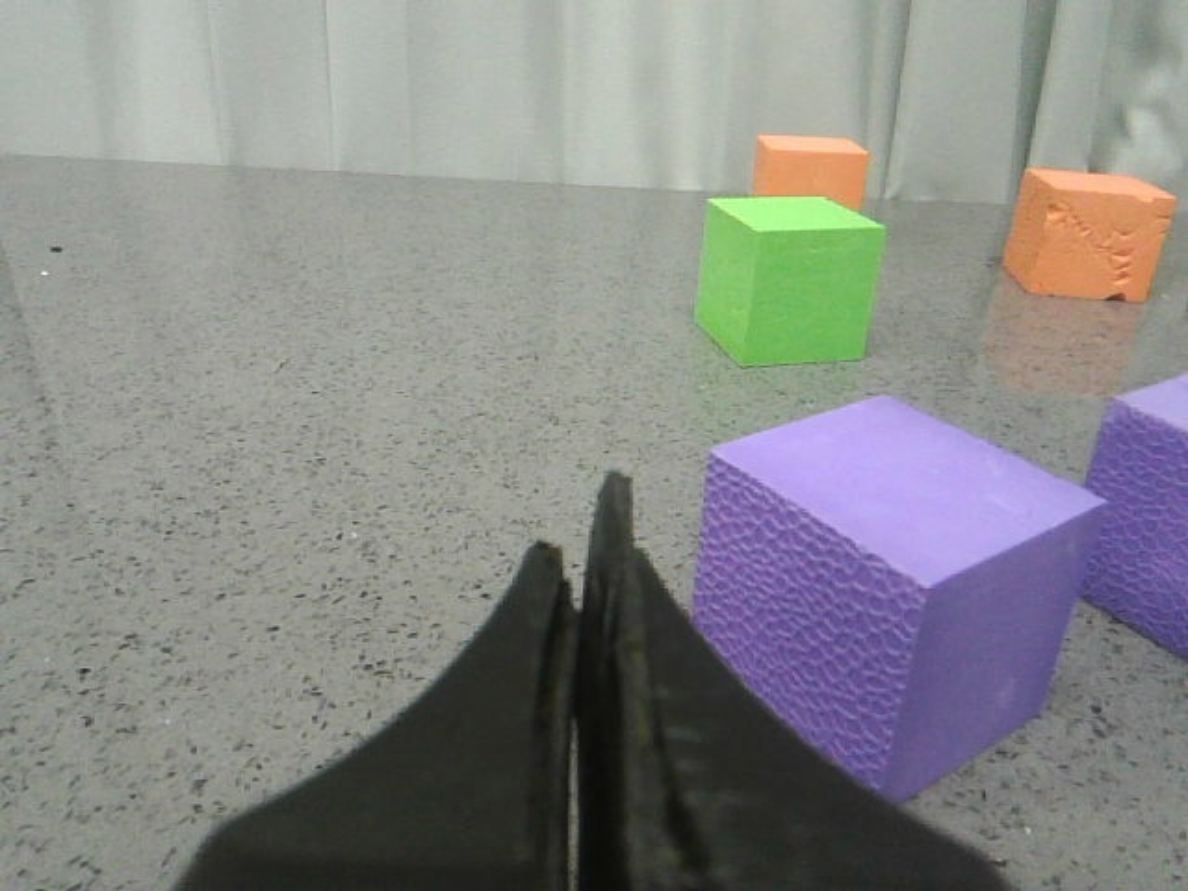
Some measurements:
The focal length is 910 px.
Not the pixel distance, the real one: how far is the block at (893, 565) from the green cube at (789, 264)? Report lengths in cm. Number only. -> 23.8
What's the green cube's width? Report lengths in cm. Number only. -> 8.1
Camera-to-green cube range? Report lengths in cm. Number only. -> 38.6
